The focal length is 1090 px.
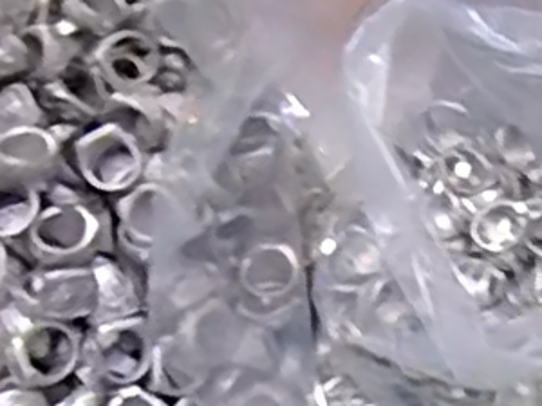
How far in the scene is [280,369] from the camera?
0.471m

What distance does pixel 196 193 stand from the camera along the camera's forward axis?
45.6cm

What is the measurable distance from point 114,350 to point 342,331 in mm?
101

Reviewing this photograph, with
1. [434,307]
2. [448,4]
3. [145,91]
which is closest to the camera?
[434,307]

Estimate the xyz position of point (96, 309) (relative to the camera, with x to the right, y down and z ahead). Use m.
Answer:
(-0.069, 0.042, 0.439)

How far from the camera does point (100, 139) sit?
454 millimetres

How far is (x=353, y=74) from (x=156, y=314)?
129 millimetres

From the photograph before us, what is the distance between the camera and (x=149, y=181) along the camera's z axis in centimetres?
44.6

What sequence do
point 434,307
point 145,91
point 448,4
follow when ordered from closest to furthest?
1. point 434,307
2. point 448,4
3. point 145,91

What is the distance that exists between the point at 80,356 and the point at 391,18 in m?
0.184

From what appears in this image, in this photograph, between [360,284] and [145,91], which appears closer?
[360,284]

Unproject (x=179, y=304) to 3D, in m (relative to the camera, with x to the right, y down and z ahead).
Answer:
(-0.038, 0.042, 0.455)

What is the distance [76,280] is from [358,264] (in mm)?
110

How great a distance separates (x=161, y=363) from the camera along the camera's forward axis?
1.474ft

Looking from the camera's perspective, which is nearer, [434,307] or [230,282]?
[434,307]

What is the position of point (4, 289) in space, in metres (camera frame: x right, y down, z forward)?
(-0.108, 0.035, 0.449)

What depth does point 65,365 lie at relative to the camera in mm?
445

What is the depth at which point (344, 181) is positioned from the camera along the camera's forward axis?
44.1 centimetres

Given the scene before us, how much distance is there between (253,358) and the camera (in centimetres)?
46.6

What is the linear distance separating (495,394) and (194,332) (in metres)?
0.127

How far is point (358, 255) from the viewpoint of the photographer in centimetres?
40.7

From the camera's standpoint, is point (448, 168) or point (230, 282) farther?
point (230, 282)
